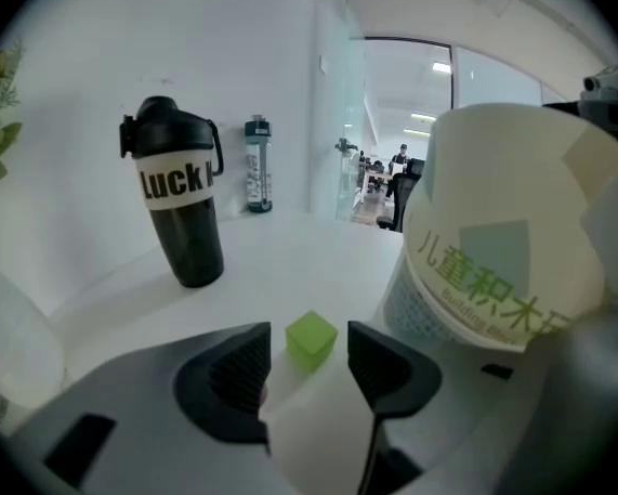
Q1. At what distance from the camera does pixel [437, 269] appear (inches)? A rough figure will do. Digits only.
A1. 3

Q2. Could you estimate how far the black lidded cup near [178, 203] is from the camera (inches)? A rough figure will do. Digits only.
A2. 5

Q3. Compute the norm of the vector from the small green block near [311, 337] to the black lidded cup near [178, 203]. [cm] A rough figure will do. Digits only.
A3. 17

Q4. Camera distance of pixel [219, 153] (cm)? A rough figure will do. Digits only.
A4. 15

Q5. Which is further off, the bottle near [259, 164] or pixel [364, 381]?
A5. bottle near [259, 164]

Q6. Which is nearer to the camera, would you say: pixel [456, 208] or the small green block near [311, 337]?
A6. pixel [456, 208]

